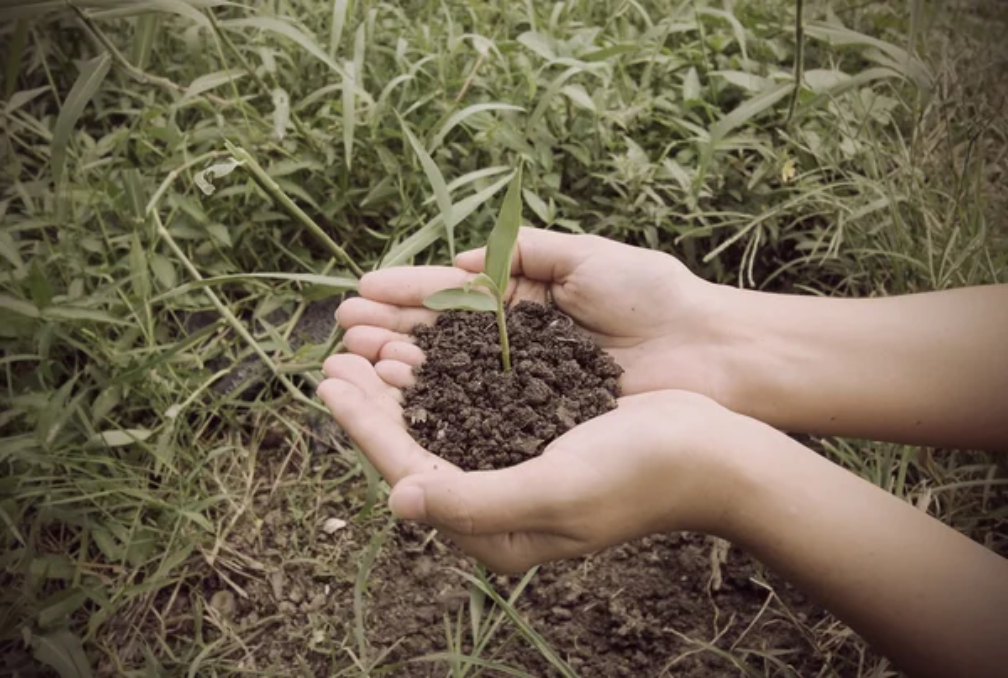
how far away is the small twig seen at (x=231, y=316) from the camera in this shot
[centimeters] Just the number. 57.6
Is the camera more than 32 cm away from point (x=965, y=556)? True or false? True.
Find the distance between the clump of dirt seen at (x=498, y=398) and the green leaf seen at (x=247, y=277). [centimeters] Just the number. 11.7
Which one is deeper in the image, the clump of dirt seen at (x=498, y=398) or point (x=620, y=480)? clump of dirt seen at (x=498, y=398)
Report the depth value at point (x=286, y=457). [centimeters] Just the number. 61.2
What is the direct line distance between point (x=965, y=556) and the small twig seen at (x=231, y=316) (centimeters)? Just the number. 32.9
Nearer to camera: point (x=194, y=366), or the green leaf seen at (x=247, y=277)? green leaf seen at (x=247, y=277)
